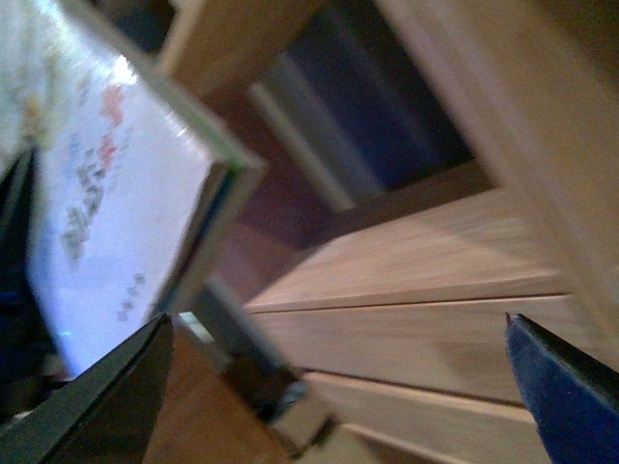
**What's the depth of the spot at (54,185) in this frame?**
19.6cm.

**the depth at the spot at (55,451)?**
6.0cm.

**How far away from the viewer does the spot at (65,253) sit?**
19.1cm.

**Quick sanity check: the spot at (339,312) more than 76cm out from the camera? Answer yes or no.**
No.

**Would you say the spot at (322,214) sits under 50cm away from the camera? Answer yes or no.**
No.

